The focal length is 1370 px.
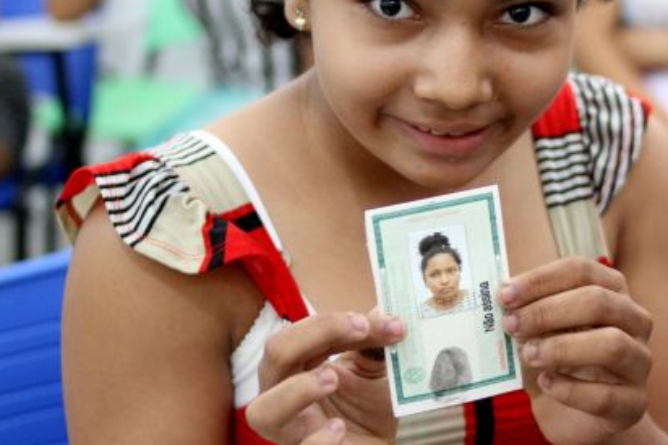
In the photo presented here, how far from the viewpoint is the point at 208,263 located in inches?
49.7

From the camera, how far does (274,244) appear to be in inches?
51.7

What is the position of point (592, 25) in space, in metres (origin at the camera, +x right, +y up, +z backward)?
(0.63, 0.48, -3.30)

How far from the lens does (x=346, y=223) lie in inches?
54.1

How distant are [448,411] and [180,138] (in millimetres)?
385

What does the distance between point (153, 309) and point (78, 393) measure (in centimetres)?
11

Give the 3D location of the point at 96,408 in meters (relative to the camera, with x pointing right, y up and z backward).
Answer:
(-0.22, -0.17, -1.28)

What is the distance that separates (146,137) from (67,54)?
33cm

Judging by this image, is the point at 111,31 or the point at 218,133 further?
the point at 111,31

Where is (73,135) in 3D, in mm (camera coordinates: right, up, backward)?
(-734, 246, -3888)

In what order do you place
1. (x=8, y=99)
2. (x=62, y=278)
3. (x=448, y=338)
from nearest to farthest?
(x=448, y=338)
(x=62, y=278)
(x=8, y=99)

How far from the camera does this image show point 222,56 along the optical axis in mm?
3611

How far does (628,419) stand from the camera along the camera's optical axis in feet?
3.91

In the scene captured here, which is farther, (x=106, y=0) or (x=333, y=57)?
(x=106, y=0)

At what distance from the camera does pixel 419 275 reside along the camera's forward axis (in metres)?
1.16

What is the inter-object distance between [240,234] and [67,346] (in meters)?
0.19

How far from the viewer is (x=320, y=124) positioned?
1399 mm

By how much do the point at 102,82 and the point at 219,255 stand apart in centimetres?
371

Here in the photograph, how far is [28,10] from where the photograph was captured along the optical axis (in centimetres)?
456

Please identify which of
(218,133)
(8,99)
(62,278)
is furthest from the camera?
(8,99)

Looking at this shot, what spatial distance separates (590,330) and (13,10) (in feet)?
12.3

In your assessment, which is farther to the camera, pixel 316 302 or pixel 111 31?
pixel 111 31

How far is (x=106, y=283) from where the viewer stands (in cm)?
128
